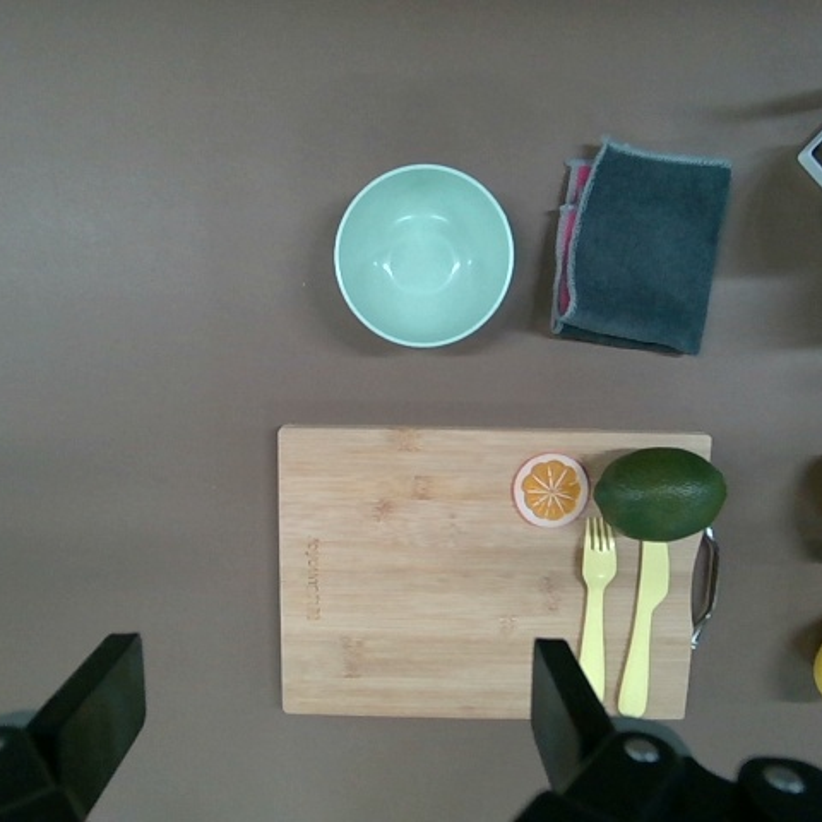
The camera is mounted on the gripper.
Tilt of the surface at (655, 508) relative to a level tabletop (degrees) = 18
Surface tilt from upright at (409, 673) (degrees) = 89
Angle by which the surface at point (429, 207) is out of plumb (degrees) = 47
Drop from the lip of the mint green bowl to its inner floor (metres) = 0.040
